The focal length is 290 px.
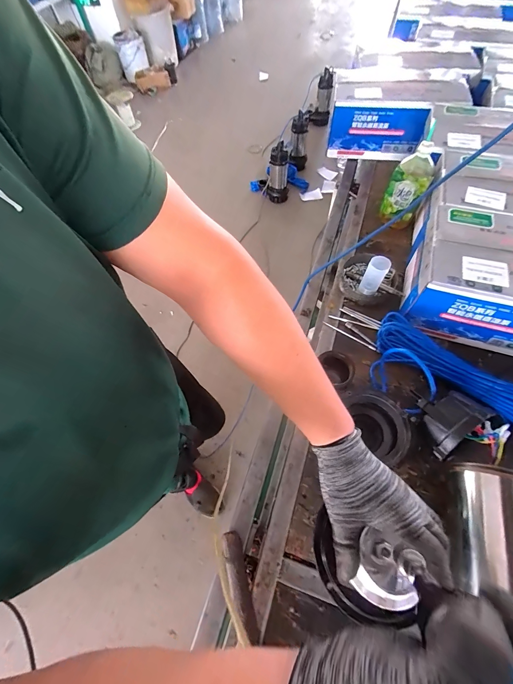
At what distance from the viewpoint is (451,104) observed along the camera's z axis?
84.8 cm

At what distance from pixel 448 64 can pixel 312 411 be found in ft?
4.371

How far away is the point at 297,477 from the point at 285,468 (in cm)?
2.9

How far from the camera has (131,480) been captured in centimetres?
31.3

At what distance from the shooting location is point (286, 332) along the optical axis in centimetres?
32.3

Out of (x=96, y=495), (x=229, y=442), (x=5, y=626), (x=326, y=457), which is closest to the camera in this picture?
(x=96, y=495)

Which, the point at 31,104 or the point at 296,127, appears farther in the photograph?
the point at 296,127

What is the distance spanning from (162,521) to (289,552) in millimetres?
924

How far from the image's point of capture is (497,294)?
543 mm

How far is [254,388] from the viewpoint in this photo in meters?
1.380

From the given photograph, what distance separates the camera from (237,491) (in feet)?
4.175

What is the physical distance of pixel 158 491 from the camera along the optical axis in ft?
1.219

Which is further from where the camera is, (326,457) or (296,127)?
(296,127)

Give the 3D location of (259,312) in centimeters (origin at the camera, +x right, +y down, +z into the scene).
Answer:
(0.3, -3.1, 30.8)

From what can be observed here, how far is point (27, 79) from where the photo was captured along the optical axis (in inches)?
6.84

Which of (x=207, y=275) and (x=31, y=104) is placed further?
(x=207, y=275)

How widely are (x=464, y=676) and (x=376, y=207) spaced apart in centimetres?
102.7

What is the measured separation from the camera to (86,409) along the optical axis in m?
0.242

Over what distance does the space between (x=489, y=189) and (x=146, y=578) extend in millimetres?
1661

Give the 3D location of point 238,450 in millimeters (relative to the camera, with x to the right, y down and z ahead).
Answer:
(-84, 491, 1341)

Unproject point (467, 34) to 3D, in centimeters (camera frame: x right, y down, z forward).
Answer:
(73.9, -107.7, 103.2)

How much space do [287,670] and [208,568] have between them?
3.852 ft

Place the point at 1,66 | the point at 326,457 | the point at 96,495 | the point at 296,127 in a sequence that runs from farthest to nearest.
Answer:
the point at 296,127, the point at 326,457, the point at 96,495, the point at 1,66
